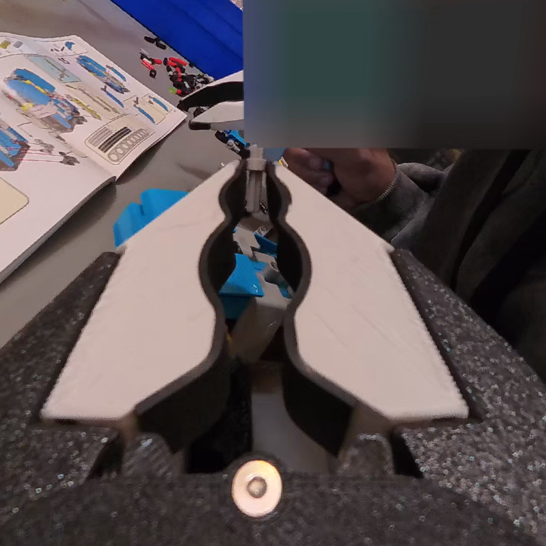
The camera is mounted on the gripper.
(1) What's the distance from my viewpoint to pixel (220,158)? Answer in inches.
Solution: 16.4 inches
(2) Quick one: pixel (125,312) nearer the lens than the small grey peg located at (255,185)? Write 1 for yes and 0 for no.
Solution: 1
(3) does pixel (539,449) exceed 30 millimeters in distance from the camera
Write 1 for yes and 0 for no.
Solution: 1
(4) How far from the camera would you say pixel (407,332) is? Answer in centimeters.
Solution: 8.0 centimeters
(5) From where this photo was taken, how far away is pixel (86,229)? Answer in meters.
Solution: 0.228 meters
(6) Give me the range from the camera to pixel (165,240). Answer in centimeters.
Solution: 9.7 centimeters
